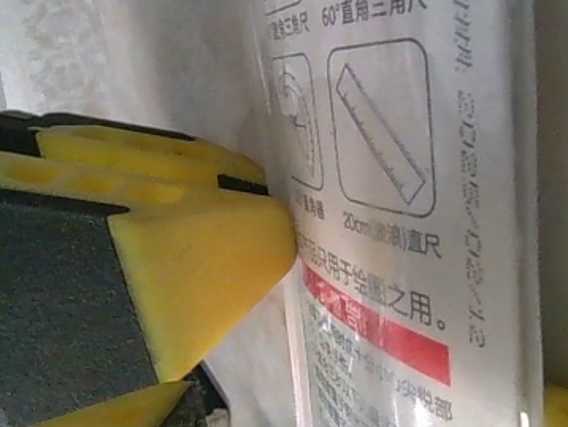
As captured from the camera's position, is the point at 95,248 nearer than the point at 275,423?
Yes

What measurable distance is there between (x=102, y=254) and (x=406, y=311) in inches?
2.07

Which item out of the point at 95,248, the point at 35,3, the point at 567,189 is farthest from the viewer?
the point at 35,3

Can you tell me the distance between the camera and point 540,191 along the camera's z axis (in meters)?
0.082

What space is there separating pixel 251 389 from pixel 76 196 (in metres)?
0.113

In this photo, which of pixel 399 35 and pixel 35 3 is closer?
pixel 399 35

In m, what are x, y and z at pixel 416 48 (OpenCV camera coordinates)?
(0.018, -0.022, 0.082)

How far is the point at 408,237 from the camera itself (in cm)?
9.2

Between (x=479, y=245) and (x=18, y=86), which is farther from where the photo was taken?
(x=18, y=86)

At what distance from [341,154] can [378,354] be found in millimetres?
34

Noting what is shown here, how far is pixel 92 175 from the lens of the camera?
129 mm

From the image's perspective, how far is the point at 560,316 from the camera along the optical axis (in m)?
0.086

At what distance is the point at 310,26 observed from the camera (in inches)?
4.17

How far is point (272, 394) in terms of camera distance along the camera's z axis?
194 millimetres

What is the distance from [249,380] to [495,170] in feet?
0.492

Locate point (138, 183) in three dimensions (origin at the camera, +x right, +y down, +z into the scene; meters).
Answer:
(-0.028, -0.006, 0.127)

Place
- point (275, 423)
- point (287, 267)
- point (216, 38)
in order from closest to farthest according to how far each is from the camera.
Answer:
point (287, 267)
point (216, 38)
point (275, 423)

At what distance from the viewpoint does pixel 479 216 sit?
0.258 feet

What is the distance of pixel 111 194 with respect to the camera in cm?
12.3

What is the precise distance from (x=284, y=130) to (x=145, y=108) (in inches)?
4.50

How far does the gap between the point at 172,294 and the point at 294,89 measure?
4.3cm

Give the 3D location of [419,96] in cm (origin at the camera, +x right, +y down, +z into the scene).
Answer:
(1.9, -1.6, 8.3)

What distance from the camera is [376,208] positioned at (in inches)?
3.83
